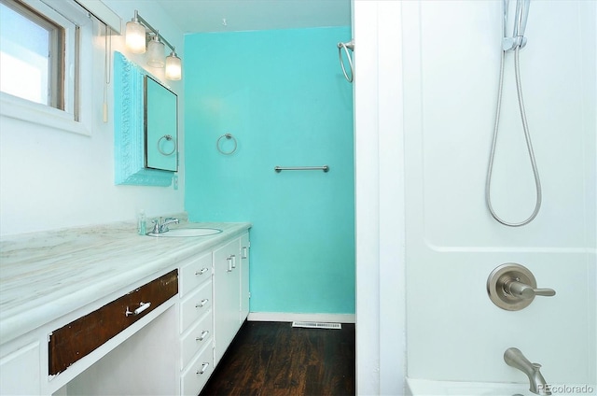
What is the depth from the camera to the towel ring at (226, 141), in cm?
238.7
